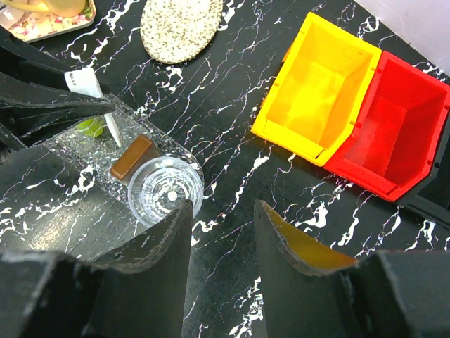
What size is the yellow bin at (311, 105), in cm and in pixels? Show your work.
True span ≈ 18.5 cm
Edge pixels: (290, 150), (349, 33)
Span in pixels = √((349 − 290)² + (150 − 33)²) = 131 px
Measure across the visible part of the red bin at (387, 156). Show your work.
True span ≈ 18.6 cm
Edge pixels: (366, 189), (425, 74)
Span in pixels = √((425 − 366)² + (189 − 74)²) = 129 px
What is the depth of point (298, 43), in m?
0.373
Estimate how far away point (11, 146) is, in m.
0.210
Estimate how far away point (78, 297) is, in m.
0.040
